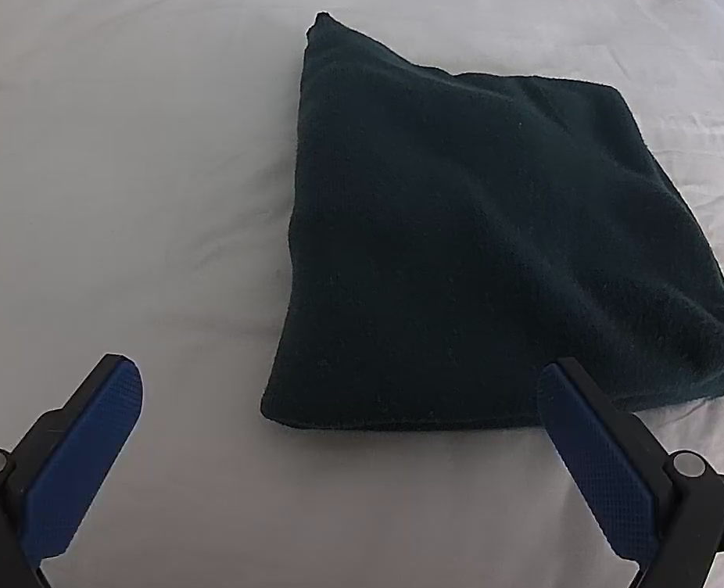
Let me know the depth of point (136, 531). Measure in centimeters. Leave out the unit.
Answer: 15.2
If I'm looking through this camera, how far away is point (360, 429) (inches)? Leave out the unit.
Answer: 7.0
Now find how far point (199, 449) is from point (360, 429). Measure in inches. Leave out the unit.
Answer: 2.4
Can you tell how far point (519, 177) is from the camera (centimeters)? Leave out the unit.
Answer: 21.3
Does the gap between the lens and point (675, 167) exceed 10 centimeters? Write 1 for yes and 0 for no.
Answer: 1
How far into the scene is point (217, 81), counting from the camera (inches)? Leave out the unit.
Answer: 13.3
